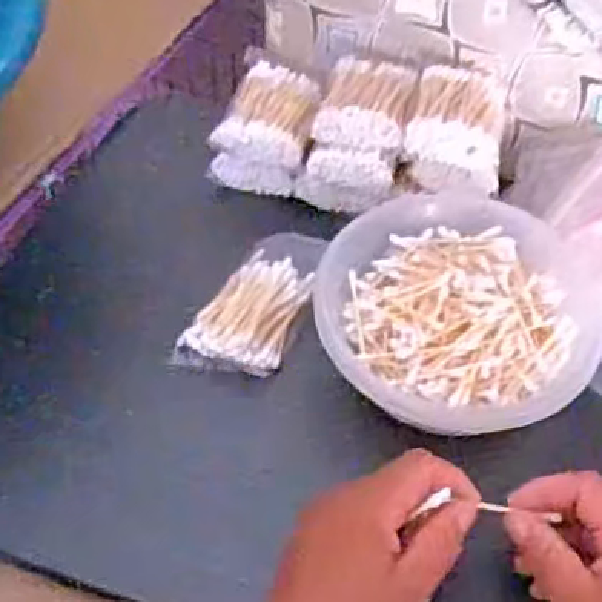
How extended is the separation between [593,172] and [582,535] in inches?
10.49

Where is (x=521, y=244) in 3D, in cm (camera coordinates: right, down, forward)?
(13.9, -3.5, 56.4)

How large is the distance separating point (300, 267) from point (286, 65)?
0.165 metres

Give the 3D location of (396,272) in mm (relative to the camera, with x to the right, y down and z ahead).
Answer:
(59, -18, 558)

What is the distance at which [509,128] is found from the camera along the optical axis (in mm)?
638

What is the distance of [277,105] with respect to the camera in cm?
62.8

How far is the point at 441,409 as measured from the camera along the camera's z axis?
1.605ft

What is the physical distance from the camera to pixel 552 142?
62.4 centimetres

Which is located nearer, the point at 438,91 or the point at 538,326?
the point at 538,326

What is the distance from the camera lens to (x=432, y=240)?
1.863 ft

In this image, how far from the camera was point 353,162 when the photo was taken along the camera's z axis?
60.7 cm

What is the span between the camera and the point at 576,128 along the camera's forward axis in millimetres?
621

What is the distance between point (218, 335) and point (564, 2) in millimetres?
303

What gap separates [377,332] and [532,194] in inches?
6.81

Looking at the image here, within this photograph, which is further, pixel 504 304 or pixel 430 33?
pixel 430 33

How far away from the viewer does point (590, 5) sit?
1.850 ft

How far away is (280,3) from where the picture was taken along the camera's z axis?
0.636 meters

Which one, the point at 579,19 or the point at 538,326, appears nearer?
the point at 538,326

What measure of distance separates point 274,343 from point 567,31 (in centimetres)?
27.6

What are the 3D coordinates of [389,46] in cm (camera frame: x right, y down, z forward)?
(6.1, -17.7, 62.8)

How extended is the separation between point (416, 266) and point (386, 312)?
43mm
